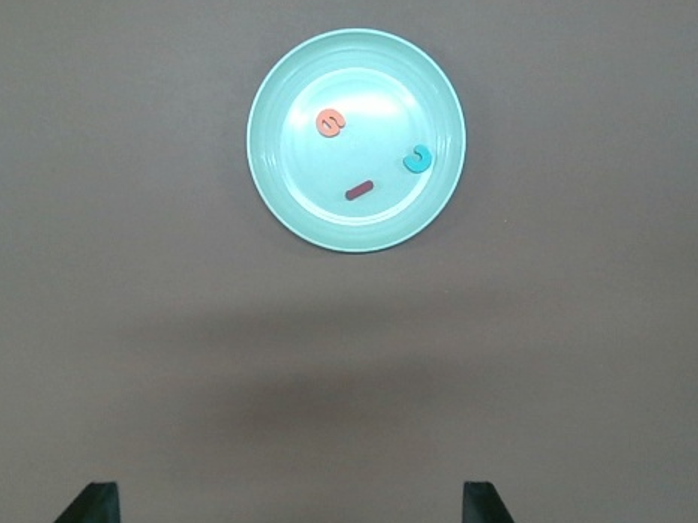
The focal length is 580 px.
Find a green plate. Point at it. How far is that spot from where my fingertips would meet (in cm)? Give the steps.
Where the fingertips would meet: at (293, 494), depth ≈ 16.4 cm
Green plate: at (297, 194), depth ≈ 54.8 cm
Forward = object depth − fingertip depth = 54.8 − 16.4 = 38.4 cm
Right of the fingertips ≈ -2.0 cm
Down from the fingertips ≈ -13.8 cm
Distance = √(forward² + right² + down²) = √(38.4² + (-2.0)² + (-13.8)²) = 40.9 cm
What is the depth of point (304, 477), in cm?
60.1
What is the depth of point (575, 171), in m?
0.554
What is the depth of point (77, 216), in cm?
55.6
